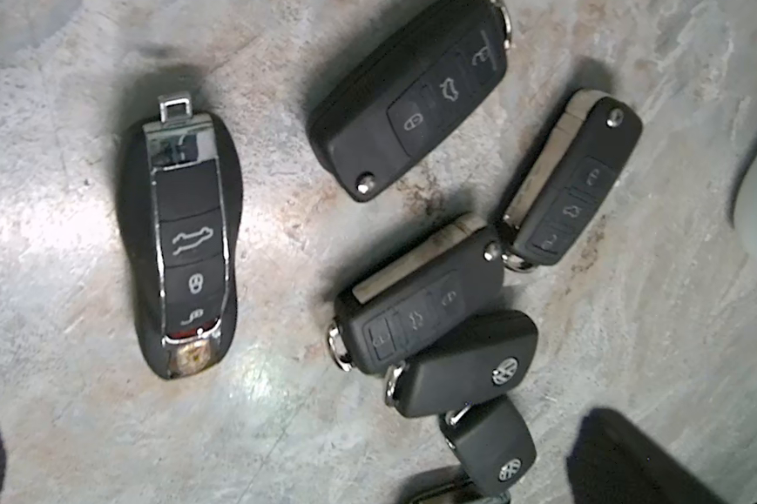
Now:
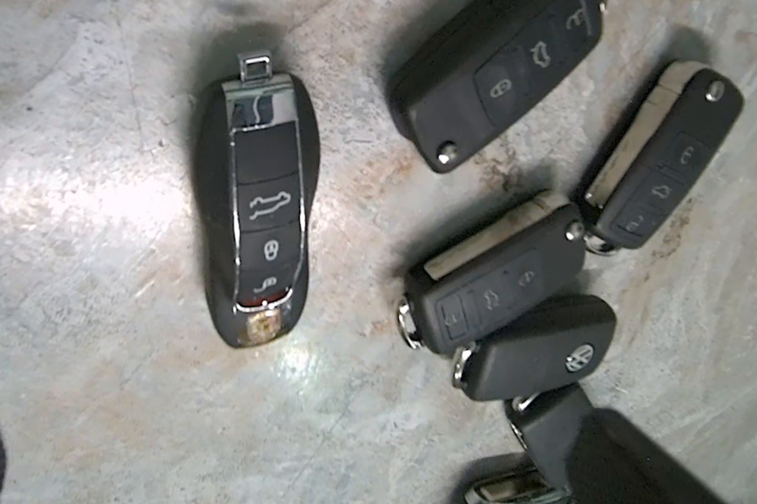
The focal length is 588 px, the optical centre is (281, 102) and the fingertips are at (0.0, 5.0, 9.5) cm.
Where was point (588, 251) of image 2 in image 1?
[508, 269]
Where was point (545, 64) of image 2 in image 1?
[454, 98]
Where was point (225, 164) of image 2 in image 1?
[147, 203]
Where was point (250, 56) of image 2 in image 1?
[170, 98]
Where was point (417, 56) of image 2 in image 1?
[335, 92]
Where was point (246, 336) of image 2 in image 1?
[176, 367]
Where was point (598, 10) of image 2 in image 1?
[501, 46]
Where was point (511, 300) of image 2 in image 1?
[435, 320]
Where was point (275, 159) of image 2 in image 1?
[197, 196]
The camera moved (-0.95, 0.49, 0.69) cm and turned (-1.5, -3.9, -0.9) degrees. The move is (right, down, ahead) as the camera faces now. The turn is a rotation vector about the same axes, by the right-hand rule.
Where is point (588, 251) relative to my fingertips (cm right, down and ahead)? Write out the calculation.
Match in image 1: (508, 269)
Lens distortion: small
Corrected for the turn = (508, 269) rotated by (1.5, 3.9, 0.9) degrees = (551, 261)
Parallax in x = 551 - 588 = -37 px
Pixels from centre = 551 - 281 = 270 px
Depth = (focal length * move right - pixels from centre * move ahead) / parallax = (588 * (-0.95) - 270 * 0.69) / (-37) = (-558.6 - 186.3) / (-37) = -744.9 / (-37) = 20.1 cm
Right of the camera ≈ 10.5 cm
Down from the camera ≈ 4.8 cm
From the fingertips = (right, down, depth) - fingertips = (10.5, 4.8, 20.1) - (0.0, 5.0, 9.5) = (10.5, -0.2, 10.6) cm
If I closed now, would that point be between the fingertips? no
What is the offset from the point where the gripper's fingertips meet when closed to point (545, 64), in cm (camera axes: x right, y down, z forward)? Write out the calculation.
Match in image 1: (454, 98)
Lens distortion: small
Corrected for the turn = (454, 98) rotated by (1.5, 3.9, 0.9) degrees = (499, 85)
Parallax in x = 499 - 545 = -46 px
Pixels from centre = 499 - 281 = 218 px
Depth = (focal length * move right - pixels from centre * move ahead) / parallax = (588 * (-0.95) - 218 * 0.69) / (-46) = (-558.6 - 150.42) / (-46) = -709.02 / (-46) = 15.4 cm
Right of the camera = (x - centre x) * depth / focal length = (545 - 281) * 15.4 / 588 = 6.9 cm
Down from the camera = (y - centre y) * depth / focal length = (64 - 102) * 15.4 / 588 = -1.0 cm
From the fingertips = (right, down, depth) - fingertips = (6.9, -1.0, 15.4) - (0.0, 5.0, 9.5) = (6.9, -6.0, 5.9) cm
If I closed now, would that point be between the fingertips? no
